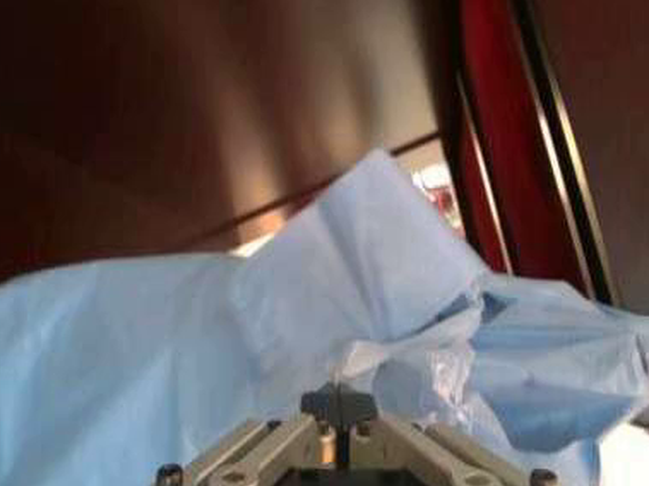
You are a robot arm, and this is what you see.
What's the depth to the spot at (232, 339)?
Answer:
Estimated at 27.6 cm.
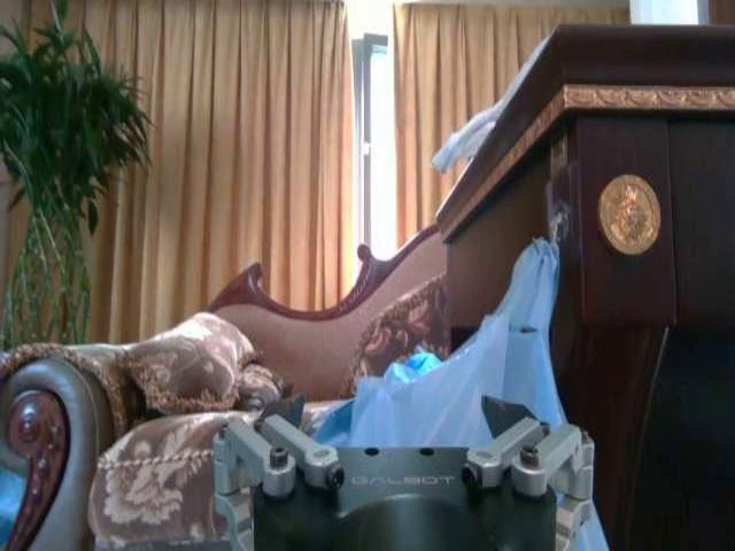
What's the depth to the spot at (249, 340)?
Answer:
Estimated at 183.4 cm.
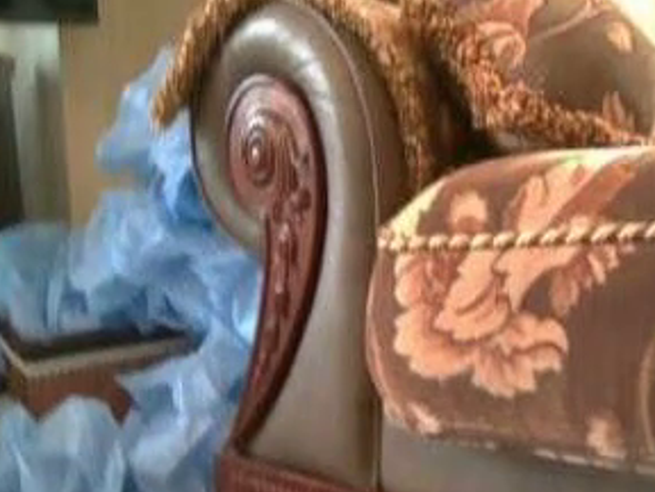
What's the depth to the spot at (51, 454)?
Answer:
Estimated at 114.6 cm.
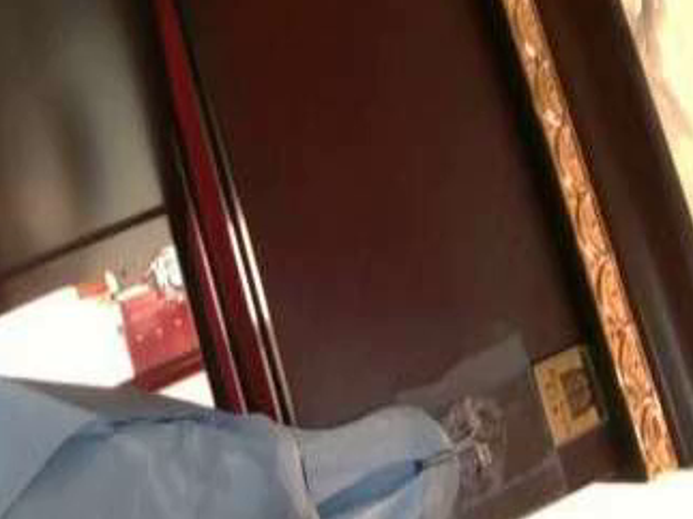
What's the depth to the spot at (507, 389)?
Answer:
Estimated at 29.8 cm.
